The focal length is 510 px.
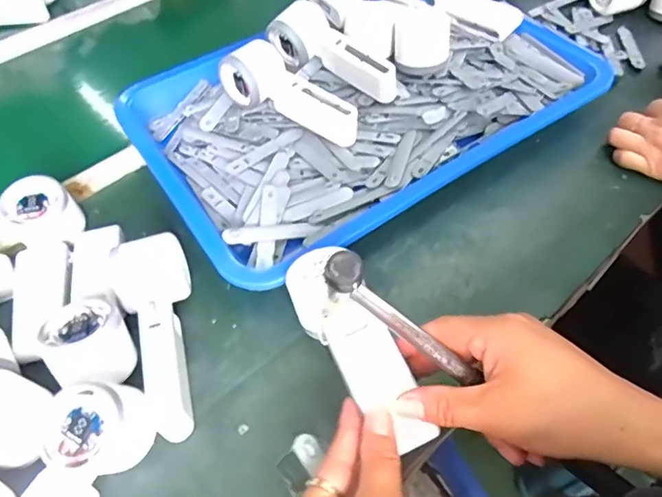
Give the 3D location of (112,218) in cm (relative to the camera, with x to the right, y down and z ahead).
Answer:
(-22.1, -3.0, 51.8)

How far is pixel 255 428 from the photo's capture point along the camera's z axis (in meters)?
0.381

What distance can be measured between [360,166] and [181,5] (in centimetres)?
138.8

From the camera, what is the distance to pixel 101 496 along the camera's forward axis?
1.140ft

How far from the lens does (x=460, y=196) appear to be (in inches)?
19.86

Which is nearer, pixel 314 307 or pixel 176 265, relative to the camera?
pixel 314 307

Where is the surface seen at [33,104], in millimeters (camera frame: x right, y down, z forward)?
(-561, -272, 969)

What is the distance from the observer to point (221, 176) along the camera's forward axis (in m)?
0.528

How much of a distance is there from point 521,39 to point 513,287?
0.339 meters

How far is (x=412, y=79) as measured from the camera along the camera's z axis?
1.894ft

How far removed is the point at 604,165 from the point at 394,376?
34.5 cm

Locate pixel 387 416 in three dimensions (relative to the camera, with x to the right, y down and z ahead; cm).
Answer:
(3.4, 10.2, 31.2)

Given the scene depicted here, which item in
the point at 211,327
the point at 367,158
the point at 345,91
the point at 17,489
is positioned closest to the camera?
the point at 17,489

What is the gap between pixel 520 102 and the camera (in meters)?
0.547

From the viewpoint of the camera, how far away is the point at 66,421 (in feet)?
1.108

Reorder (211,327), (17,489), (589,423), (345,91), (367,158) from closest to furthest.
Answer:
1. (589,423)
2. (17,489)
3. (211,327)
4. (367,158)
5. (345,91)

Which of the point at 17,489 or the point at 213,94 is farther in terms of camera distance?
the point at 213,94

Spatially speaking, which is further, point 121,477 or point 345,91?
point 345,91

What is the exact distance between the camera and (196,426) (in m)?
0.377

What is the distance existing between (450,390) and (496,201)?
25.2 cm

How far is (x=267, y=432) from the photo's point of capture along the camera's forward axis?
380mm

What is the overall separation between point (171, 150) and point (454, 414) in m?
0.411

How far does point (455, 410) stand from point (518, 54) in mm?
465
